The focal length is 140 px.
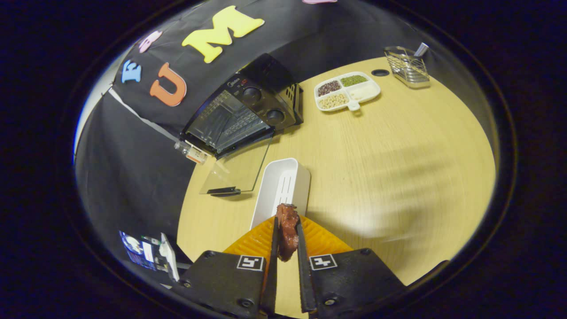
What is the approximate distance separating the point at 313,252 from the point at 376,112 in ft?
0.94

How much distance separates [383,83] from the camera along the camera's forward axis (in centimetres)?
24.3

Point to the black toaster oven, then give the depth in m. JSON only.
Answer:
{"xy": [248, 106], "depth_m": 0.270}

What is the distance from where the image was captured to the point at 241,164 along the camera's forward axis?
1.343 ft

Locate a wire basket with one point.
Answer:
(407,66)

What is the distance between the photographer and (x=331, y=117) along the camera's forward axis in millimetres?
296

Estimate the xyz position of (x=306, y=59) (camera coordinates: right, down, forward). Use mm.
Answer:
(81, -492, 441)

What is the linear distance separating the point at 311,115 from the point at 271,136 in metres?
0.12

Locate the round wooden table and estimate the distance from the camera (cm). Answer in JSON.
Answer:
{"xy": [398, 168], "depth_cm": 15.8}

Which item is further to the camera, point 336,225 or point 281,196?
point 281,196

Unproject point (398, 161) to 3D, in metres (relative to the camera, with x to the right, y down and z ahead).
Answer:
(0.164, 0.000, 0.162)

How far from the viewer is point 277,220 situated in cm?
13.0

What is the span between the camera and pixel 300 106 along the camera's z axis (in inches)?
15.30

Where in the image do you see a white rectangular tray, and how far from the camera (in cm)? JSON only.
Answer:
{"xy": [283, 186], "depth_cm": 25.1}

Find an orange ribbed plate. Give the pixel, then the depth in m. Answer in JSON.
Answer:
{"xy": [319, 237], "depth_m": 0.098}

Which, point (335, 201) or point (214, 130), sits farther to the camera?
point (214, 130)

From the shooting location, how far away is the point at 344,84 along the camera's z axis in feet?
1.01

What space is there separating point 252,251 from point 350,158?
8.08 inches

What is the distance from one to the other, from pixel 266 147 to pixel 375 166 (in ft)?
0.91

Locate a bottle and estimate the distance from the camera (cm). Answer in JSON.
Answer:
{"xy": [191, 151], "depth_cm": 61.5}

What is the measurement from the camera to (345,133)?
0.25 meters

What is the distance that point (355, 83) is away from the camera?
28.6 cm
